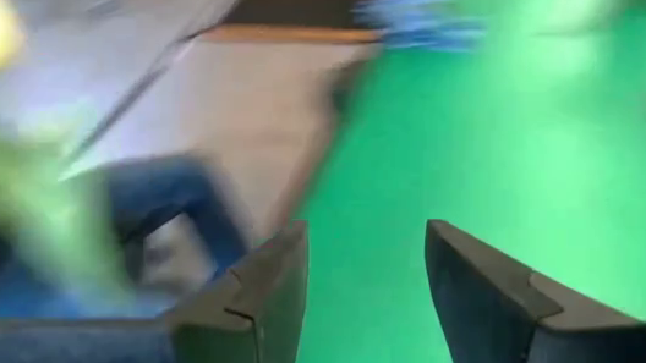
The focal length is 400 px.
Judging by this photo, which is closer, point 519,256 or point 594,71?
point 519,256

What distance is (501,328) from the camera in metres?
0.07

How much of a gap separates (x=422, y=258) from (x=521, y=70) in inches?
11.61

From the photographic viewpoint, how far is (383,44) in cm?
60.1

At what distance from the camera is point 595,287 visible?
1.064ft

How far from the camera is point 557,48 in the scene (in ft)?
1.66

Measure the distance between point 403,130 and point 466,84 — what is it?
11.0 centimetres

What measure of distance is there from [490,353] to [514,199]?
35.6 cm

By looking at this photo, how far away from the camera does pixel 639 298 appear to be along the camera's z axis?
31.1 centimetres

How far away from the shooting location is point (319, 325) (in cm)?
36.6

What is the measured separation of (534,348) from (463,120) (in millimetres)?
445

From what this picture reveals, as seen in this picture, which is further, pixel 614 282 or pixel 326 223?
pixel 326 223

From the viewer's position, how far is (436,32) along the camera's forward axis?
22.61 inches

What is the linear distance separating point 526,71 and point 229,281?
1.742 ft

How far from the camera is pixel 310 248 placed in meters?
0.42

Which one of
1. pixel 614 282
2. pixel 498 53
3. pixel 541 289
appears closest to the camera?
pixel 541 289

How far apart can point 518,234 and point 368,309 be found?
0.16 meters

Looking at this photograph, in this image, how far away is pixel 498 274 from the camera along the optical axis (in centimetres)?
7.2

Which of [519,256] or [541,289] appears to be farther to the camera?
[519,256]

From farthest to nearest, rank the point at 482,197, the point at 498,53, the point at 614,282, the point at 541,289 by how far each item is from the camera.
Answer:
the point at 498,53 > the point at 482,197 > the point at 614,282 > the point at 541,289

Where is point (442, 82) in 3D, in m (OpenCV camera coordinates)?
(0.159, -0.132, 0.520)

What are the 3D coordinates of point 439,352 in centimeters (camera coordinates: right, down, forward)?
(9.7, 14.2, 32.7)

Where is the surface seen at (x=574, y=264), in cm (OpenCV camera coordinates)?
(22.1, 7.3, 34.0)
